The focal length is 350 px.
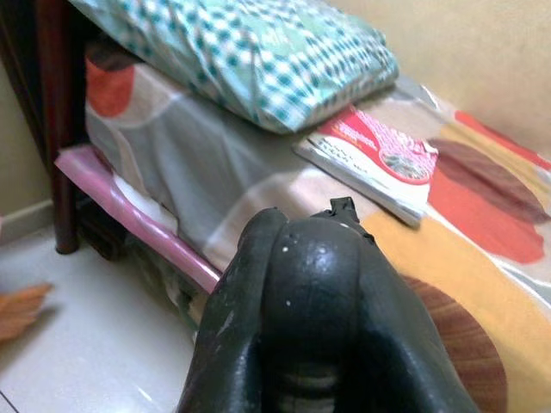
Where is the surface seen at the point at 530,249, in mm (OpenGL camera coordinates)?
(406, -79, -565)

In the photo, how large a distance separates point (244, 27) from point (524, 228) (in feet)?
1.865

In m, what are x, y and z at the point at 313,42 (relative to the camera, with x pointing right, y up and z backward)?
(0.054, 0.238, -0.531)

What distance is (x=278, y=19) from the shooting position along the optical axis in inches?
20.59

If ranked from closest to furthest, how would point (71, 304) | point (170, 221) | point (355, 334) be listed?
1. point (355, 334)
2. point (170, 221)
3. point (71, 304)

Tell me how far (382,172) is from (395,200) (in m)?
0.075

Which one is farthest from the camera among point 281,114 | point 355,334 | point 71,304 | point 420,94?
point 420,94

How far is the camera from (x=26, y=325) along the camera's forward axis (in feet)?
2.264

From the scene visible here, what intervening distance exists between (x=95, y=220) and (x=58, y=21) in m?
0.428

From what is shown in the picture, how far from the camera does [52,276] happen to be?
0.789 metres

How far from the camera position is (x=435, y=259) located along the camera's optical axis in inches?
17.76

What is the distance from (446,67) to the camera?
39.61 inches

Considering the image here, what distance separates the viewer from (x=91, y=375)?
2.218 feet

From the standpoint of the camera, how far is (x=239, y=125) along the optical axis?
1.604ft

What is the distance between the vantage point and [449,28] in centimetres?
96.7

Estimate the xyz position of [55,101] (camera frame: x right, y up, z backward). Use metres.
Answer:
(-0.384, 0.170, -0.604)

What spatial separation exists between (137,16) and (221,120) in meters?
0.184

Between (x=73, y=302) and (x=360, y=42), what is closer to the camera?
(x=360, y=42)

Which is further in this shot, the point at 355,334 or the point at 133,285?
the point at 133,285

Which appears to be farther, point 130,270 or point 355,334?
point 130,270

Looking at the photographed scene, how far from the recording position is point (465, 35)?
956 mm

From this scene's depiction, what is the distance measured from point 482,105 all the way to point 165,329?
1.026 metres

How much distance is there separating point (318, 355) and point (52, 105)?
2.313 feet
